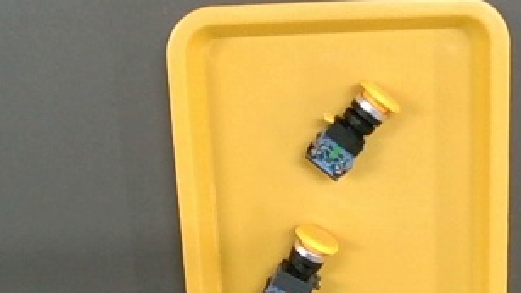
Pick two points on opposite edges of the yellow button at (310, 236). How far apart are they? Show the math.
Actual size ≈ 3.8 cm
Edges: (295, 229), (336, 249)
Apparent size = √((336 − 295)² + (249 − 229)²) = 46 px
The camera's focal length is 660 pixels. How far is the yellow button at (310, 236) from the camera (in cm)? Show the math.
Depth = focal length × actual size / apparent size = 660 × 3.8 / 46 = 54.5 cm
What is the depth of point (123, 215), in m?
0.569
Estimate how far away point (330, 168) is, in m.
0.525
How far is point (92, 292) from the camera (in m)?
0.583
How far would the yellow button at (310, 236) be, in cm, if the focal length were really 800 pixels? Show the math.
Depth = focal length × actual size / apparent size = 800 × 3.8 / 46 = 66.1 cm
